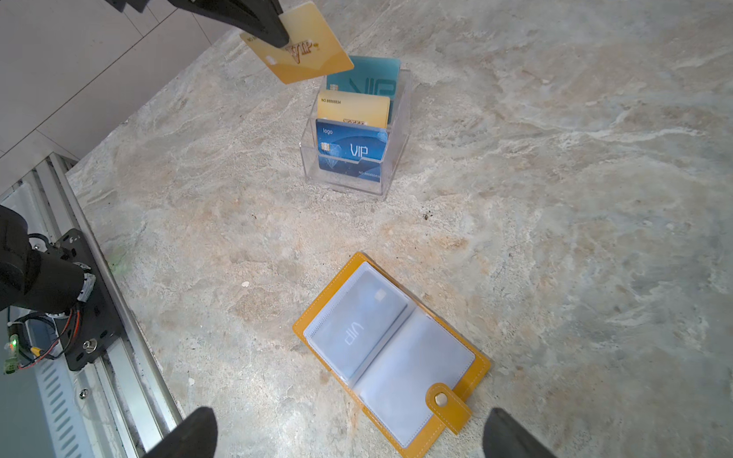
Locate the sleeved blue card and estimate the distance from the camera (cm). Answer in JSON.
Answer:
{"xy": [354, 329], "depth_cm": 27.9}

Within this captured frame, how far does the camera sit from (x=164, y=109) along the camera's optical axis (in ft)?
1.657

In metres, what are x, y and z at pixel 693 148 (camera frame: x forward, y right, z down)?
(0.317, 0.309, -0.070)

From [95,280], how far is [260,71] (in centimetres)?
37.9

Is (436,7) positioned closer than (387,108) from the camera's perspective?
No

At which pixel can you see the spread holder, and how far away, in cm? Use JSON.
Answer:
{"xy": [415, 451], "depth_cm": 23.4}

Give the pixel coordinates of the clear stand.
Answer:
(350,185)

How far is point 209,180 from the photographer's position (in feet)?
1.359

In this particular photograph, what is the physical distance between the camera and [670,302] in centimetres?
26.1

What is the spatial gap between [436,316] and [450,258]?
5.9 cm

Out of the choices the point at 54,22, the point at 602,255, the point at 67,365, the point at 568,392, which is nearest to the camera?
the point at 568,392

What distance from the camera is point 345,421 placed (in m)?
0.255

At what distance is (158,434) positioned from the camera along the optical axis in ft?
0.891

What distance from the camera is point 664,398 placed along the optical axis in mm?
232

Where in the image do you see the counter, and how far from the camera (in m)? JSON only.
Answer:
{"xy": [574, 202], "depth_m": 0.311}

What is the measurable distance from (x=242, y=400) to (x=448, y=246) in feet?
0.840

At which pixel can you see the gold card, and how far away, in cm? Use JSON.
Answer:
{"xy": [306, 49], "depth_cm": 24.6}

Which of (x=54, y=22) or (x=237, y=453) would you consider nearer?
(x=237, y=453)

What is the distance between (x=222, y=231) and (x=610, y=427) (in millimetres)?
423

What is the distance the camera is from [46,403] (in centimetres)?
30.1

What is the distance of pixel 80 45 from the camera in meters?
0.481

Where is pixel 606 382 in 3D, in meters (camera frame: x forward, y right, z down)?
(0.242, 0.191, 0.115)
